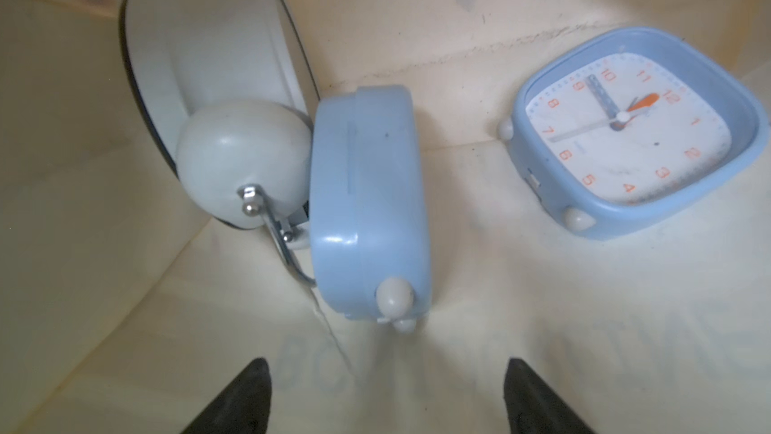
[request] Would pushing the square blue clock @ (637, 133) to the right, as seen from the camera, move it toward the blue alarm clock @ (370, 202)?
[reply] No
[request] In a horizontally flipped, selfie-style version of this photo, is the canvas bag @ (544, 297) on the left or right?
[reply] Left
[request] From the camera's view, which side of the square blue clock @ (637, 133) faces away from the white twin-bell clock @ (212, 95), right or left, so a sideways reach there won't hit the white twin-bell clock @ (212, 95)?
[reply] Right
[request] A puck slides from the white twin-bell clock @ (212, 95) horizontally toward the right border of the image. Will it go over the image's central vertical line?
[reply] Yes
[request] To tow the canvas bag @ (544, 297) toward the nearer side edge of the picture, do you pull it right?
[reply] Yes
